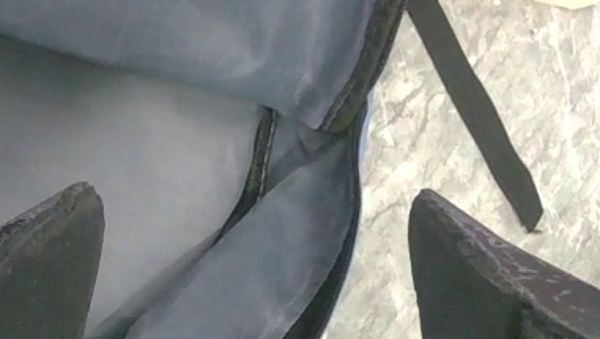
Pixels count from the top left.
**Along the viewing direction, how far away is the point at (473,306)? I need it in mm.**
100 mm.

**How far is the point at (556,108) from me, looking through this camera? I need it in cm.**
45.4 cm.

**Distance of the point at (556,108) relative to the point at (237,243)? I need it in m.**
0.261 m.

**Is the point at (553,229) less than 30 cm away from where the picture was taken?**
No.

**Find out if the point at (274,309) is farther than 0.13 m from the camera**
Yes.

